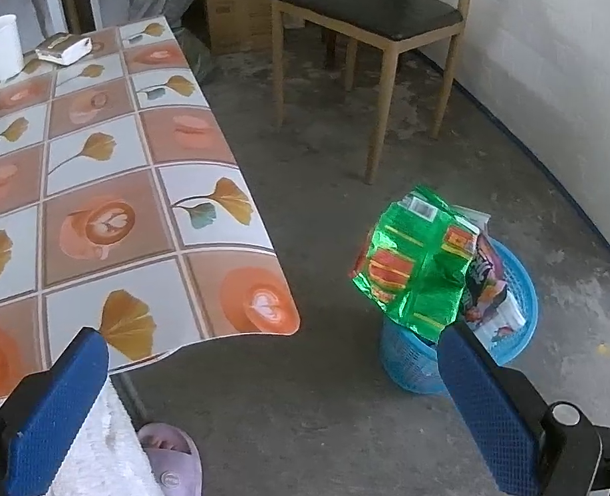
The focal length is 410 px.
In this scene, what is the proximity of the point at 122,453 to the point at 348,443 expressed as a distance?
436mm

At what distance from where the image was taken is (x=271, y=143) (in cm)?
113.6

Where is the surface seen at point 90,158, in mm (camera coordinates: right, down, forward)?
(-191, -78, 326)

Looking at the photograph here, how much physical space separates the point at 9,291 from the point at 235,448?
0.506m

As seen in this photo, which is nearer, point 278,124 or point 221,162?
point 221,162

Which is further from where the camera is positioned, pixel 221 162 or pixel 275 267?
pixel 221 162

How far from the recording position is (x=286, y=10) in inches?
34.84

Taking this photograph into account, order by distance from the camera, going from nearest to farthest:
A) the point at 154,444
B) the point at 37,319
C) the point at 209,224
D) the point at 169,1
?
the point at 37,319 → the point at 209,224 → the point at 154,444 → the point at 169,1

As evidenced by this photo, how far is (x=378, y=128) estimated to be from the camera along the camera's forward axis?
35.89 inches

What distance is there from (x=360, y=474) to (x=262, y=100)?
111.9 centimetres

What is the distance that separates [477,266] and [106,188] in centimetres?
51.7

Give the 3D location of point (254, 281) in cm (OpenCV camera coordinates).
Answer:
(-3.4, 2.3, 27.6)

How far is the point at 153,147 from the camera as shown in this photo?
34.0 cm

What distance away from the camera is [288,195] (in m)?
1.005

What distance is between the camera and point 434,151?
1155 mm

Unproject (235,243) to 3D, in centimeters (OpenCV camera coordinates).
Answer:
(-4.9, -0.3, 29.0)

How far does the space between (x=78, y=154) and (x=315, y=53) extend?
1418mm

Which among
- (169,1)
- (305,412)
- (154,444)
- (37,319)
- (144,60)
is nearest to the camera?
(37,319)

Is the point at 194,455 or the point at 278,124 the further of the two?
the point at 278,124

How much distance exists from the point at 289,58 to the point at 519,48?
87.3 centimetres

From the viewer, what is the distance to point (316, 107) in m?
1.268

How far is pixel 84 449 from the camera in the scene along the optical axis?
24.1cm

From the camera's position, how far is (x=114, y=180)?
1.014ft
